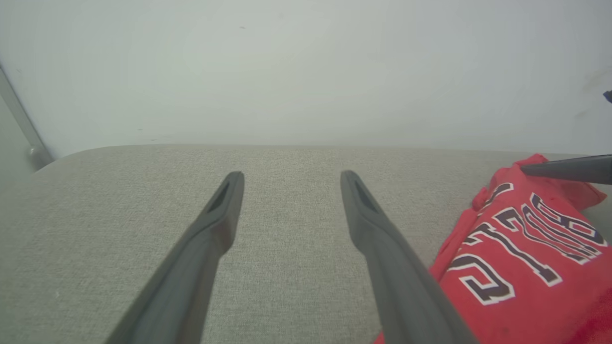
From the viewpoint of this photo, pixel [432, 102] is 57 centimetres away.
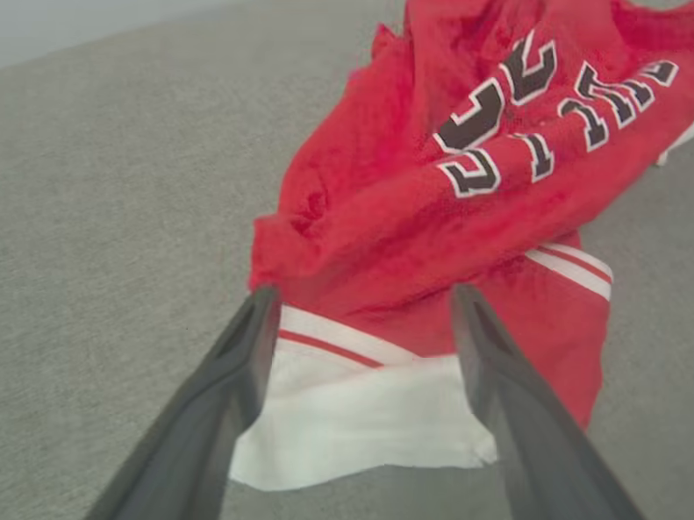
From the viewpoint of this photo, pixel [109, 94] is 31 centimetres away.
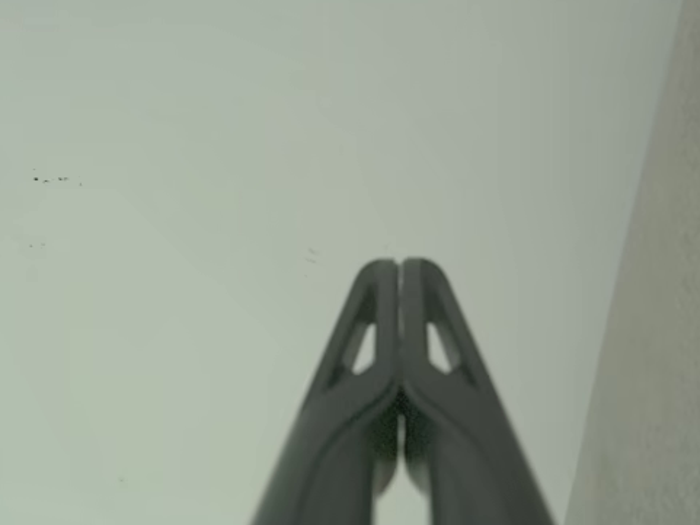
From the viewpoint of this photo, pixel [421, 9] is 58 centimetres away.
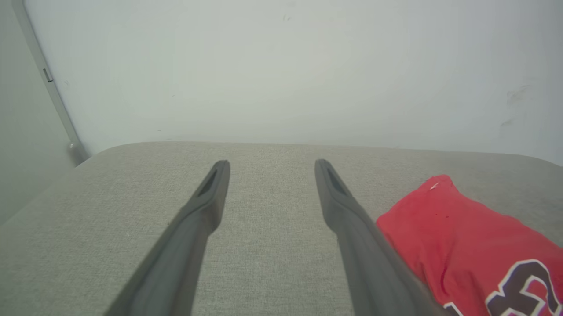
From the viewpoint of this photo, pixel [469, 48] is 56 centimetres away.
